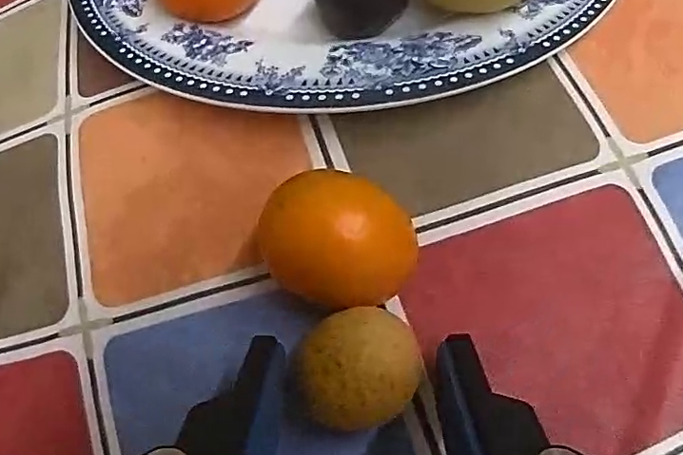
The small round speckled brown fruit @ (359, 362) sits 11 centimetres from the camera.
